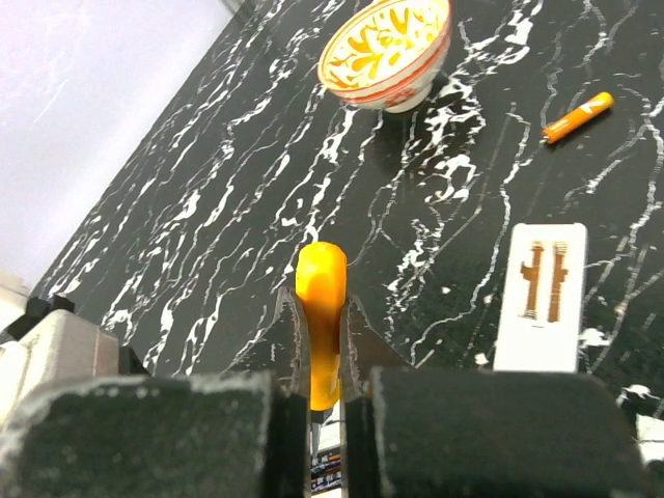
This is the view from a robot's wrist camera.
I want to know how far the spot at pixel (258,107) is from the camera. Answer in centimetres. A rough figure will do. 49
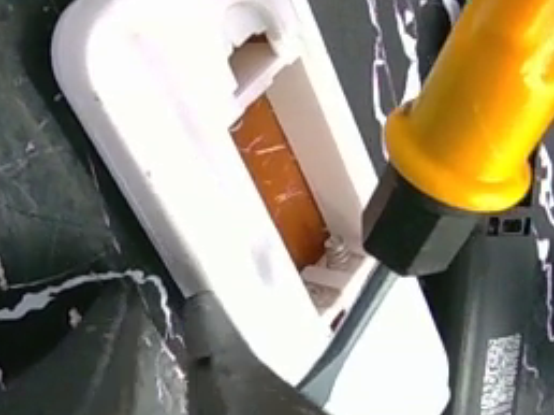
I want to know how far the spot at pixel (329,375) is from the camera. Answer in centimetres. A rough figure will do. 17
